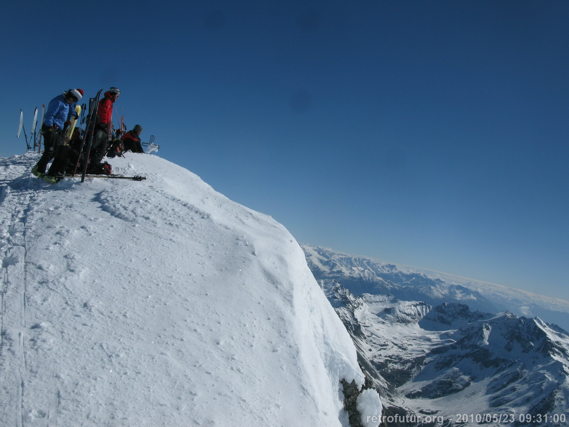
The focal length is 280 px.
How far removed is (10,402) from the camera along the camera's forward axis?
139 inches

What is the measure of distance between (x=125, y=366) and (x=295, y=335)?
3.58 metres

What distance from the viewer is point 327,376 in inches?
277

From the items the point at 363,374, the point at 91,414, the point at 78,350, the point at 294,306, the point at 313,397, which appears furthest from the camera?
the point at 363,374

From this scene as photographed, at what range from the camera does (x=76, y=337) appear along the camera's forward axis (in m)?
4.60

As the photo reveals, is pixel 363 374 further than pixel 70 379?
Yes

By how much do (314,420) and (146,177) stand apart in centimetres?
1059

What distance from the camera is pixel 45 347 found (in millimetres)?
4336

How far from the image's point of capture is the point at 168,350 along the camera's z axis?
16.3 ft

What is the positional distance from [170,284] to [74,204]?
449 cm

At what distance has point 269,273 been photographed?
8117 mm

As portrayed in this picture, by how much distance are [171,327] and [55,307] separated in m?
2.00

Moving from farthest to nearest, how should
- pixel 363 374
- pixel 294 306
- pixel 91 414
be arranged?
pixel 363 374 → pixel 294 306 → pixel 91 414

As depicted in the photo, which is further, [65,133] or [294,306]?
[65,133]

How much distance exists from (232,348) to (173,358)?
1.14 meters

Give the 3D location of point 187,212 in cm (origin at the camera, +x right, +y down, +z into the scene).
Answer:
(-328, -5, 966)

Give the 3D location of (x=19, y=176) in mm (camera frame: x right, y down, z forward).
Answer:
(-10004, -1380, 10711)

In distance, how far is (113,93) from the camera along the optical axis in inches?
406

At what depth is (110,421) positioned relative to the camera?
377 cm

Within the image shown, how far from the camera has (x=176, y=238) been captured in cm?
813

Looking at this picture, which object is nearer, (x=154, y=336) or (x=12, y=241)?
(x=154, y=336)

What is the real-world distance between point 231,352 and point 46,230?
18.1 feet

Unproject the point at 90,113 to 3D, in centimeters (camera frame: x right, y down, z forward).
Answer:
(-671, -346, 984)
